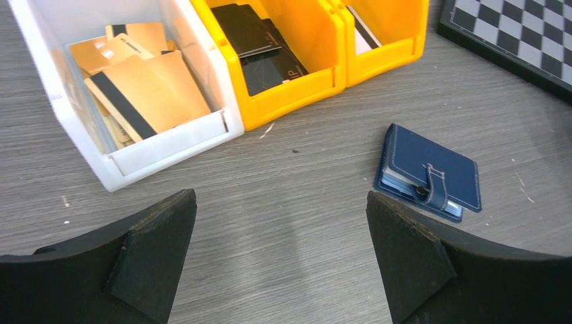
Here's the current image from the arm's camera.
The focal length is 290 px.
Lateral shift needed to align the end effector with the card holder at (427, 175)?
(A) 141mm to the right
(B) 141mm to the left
(A) 141mm to the right
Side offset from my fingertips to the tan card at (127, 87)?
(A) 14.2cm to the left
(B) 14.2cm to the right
(A) 14.2cm to the left
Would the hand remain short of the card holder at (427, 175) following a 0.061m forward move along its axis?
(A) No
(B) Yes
(B) Yes
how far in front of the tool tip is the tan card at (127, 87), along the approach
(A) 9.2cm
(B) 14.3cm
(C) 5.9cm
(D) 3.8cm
(B) 14.3cm
